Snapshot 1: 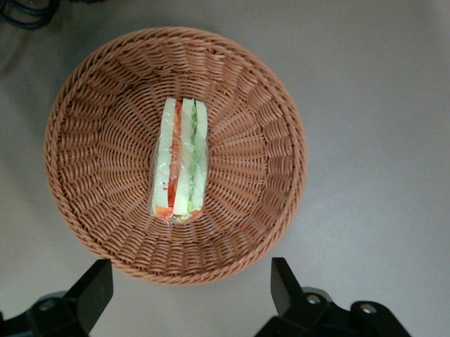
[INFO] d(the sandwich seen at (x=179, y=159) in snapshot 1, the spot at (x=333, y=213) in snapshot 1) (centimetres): 22.4
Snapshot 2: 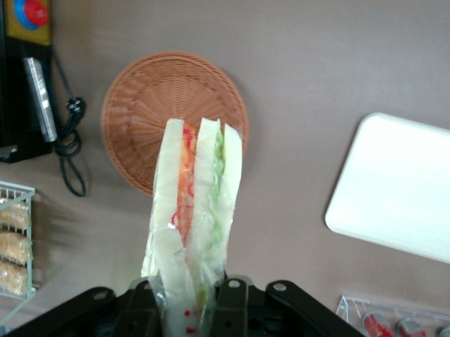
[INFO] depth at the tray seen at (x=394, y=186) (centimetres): 57.3
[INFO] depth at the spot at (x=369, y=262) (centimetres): 62.7
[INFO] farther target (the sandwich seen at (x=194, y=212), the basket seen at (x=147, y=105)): basket
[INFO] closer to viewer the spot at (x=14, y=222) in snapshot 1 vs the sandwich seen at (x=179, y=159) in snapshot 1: sandwich seen at (x=179, y=159) in snapshot 1
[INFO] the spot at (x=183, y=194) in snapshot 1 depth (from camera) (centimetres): 24.2
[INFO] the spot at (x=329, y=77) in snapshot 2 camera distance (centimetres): 53.2
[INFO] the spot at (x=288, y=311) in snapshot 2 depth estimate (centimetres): 9.8
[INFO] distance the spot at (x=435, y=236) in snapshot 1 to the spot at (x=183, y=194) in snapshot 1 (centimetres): 34.7
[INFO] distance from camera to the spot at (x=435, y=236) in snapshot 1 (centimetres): 36.4
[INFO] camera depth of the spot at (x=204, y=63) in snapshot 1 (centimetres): 30.5
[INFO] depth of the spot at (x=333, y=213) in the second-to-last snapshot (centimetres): 36.3
